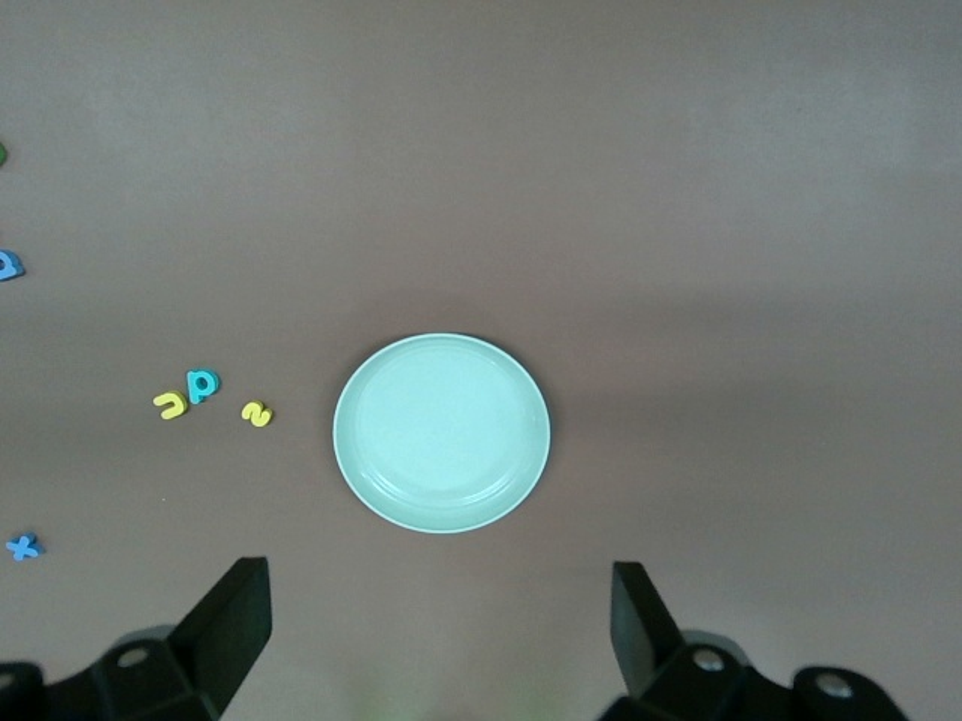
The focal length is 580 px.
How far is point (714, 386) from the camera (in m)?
0.554
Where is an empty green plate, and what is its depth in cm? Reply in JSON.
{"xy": [441, 433], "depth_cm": 55.5}
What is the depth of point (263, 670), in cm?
63.3
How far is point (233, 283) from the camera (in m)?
0.512
